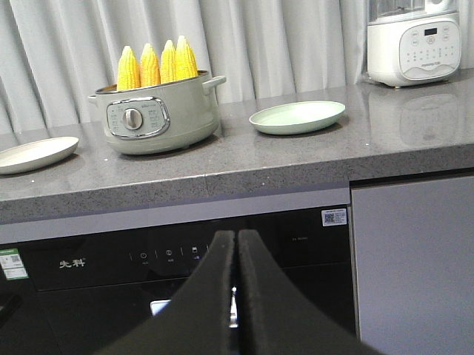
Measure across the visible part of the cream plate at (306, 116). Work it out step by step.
True size ≈ 17.7 cm
Endpoints: (252, 124), (343, 111)
Size in pixels = sqrt((343 - 252)^2 + (124 - 111)^2) = 92 px
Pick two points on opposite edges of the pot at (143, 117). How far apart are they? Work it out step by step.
True size ≈ 22.7 cm
Endpoints: (103, 124), (216, 105)
Size in pixels = sqrt((216 - 103)^2 + (124 - 105)^2) = 115 px
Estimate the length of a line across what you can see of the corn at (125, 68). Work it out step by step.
True size ≈ 4.4 cm
Endpoints: (118, 68), (138, 68)
Size in pixels = 138 - 118 = 20 px
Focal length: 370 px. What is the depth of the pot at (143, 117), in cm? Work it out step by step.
Depth = focal length * true size / size in pixels = 370 * 22.7 / 115 = 73.0 cm
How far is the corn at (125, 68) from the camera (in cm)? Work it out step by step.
Depth = focal length * true size / size in pixels = 370 * 4.4 / 20 = 81.4 cm
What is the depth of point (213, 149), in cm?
71.6
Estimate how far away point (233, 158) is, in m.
0.64
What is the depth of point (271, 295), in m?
0.08
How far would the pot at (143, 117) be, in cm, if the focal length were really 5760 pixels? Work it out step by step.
Depth = focal length * true size / size in pixels = 5760 * 22.7 / 115 = 1137.0 cm
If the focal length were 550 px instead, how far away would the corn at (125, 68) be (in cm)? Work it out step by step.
Depth = focal length * true size / size in pixels = 550 * 4.4 / 20 = 121.0 cm
